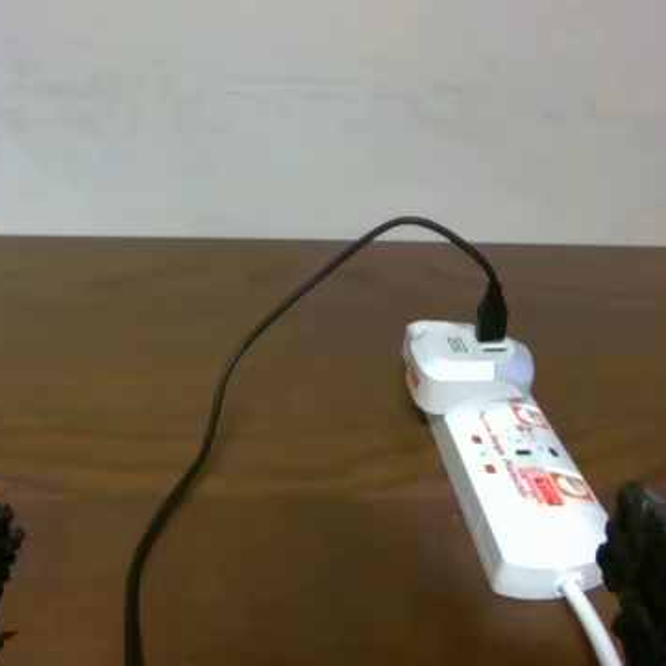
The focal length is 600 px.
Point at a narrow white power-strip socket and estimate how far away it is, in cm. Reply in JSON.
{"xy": [535, 517], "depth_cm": 27.9}
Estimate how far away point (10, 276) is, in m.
0.522
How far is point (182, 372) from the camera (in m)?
0.409
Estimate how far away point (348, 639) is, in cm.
24.9
